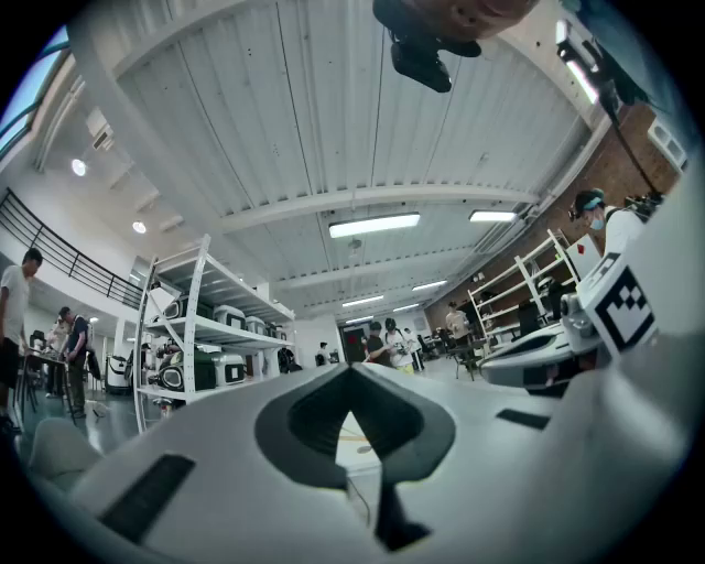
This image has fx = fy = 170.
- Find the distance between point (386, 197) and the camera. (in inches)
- 71.7 in or so.
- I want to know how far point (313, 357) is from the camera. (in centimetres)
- 544.6 cm from the camera.
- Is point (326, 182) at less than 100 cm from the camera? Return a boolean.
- False
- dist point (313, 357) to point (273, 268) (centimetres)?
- Roughly 381.1 cm.
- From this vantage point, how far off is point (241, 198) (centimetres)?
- Its depth is about 159.4 cm.
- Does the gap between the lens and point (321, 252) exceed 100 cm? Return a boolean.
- True
